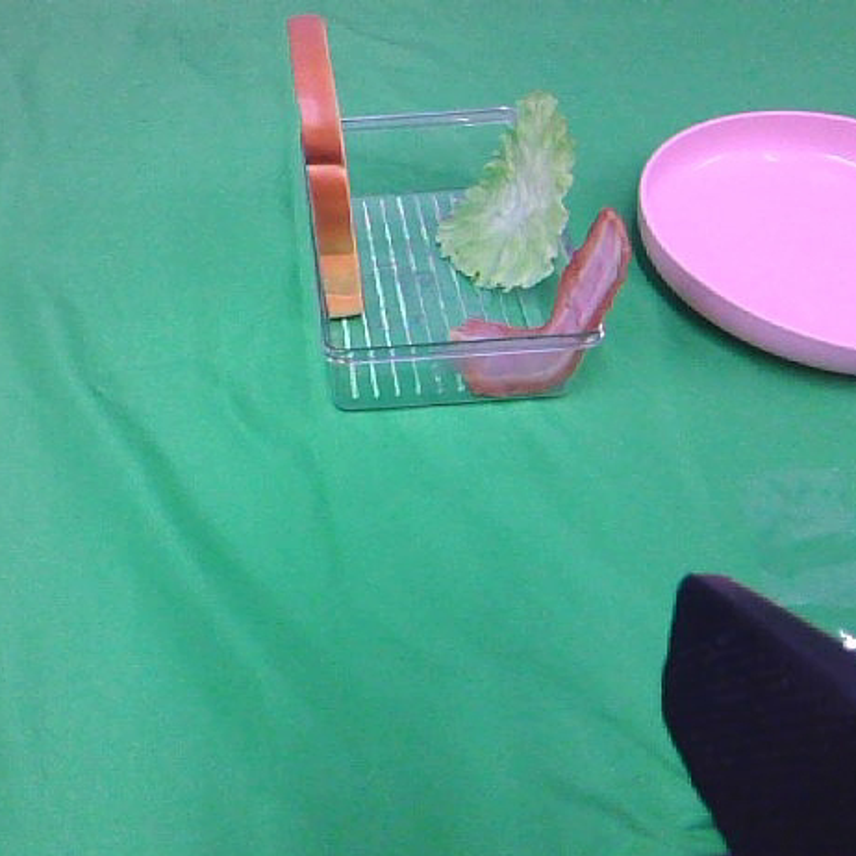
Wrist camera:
Which way, left or right, should you tell someone standing behind the camera and facing the same way to turn so the plate at (x=769, y=208) is straight ahead?
Right.
If the plate at (x=769, y=208) must leave the photo by the nearest side, which way does it travel, right or left?
Right.
